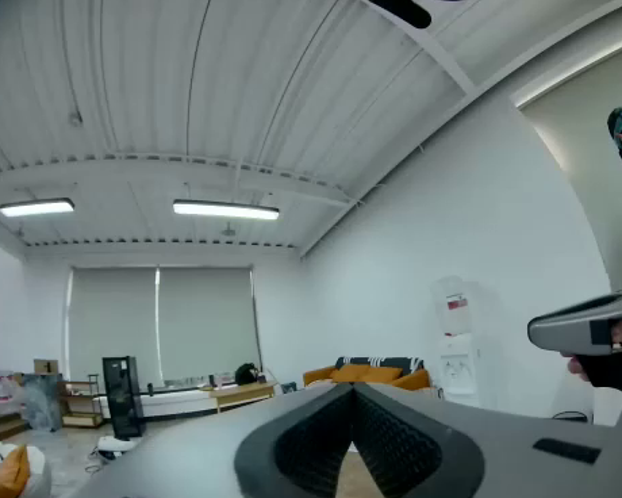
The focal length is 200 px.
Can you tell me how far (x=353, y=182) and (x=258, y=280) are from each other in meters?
2.334

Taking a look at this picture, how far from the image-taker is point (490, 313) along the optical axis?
3.665ft

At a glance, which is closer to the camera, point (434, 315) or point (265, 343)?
point (434, 315)

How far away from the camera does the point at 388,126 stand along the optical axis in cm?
178.6

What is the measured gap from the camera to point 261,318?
3.454m

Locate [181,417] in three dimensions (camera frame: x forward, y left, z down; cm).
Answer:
(223.2, 203.3, 234.3)

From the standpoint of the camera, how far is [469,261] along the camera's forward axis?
4.357 feet

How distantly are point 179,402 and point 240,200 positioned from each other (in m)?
2.987

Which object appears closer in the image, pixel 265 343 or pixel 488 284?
pixel 488 284

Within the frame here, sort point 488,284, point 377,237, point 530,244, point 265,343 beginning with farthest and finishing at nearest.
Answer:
point 265,343
point 377,237
point 488,284
point 530,244

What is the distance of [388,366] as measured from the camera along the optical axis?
189.3 cm

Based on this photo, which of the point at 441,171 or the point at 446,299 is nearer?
the point at 446,299

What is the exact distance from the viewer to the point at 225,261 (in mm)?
3540

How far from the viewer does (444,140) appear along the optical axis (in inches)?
63.82

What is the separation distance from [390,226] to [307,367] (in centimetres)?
285.7

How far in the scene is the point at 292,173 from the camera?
2.318 metres

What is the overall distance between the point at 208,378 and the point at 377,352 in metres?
2.704

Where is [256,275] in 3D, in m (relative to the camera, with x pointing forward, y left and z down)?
(3.690, 0.995, 0.461)

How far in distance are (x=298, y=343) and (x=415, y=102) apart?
3815 millimetres

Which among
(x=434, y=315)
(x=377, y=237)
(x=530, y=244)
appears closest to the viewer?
(x=530, y=244)

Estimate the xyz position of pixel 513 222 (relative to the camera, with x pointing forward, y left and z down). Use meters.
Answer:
(1.043, -1.416, -0.249)

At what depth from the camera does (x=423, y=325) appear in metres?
1.641

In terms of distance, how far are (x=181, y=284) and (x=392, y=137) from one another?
368.1 centimetres
